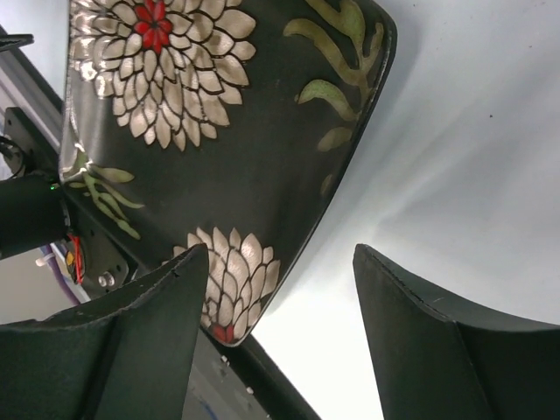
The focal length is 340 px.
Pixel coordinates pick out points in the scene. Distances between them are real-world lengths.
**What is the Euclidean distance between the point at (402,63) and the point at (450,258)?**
Around 83mm

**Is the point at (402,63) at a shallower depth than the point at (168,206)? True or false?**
True

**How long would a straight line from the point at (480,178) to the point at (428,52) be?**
Around 52mm

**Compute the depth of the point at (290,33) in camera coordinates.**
Around 143mm

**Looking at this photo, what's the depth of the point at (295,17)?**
Around 139mm

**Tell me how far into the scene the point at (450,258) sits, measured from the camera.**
Around 146mm

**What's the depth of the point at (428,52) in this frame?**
Around 130mm

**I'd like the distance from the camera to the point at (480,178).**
Around 132mm

